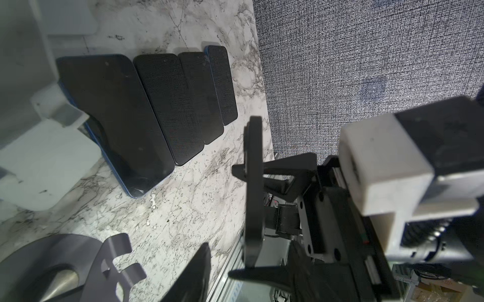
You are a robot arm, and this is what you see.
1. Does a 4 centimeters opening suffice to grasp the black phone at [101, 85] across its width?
No
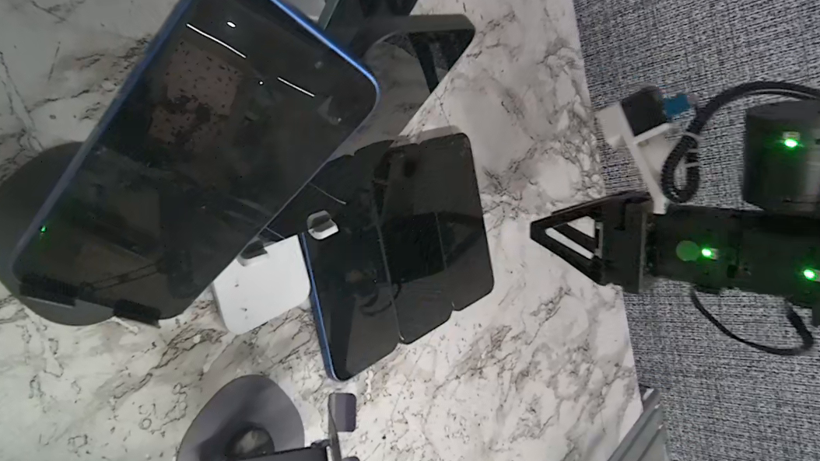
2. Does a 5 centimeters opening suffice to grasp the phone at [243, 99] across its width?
No
